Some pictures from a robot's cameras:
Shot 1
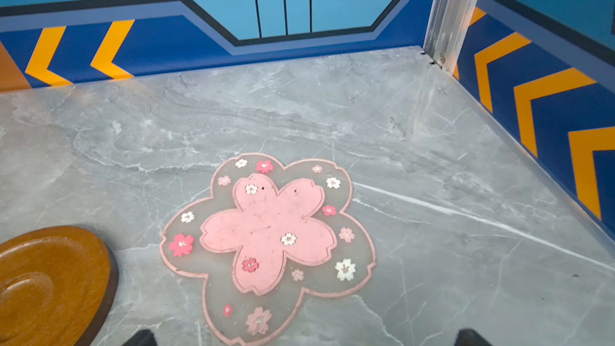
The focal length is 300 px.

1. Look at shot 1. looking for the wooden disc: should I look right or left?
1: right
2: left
2
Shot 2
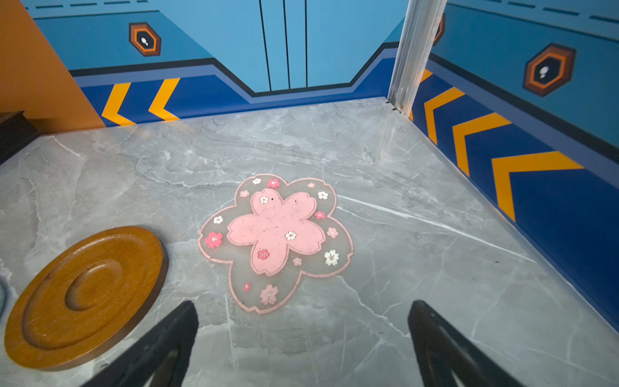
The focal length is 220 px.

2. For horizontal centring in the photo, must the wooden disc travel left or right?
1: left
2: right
2
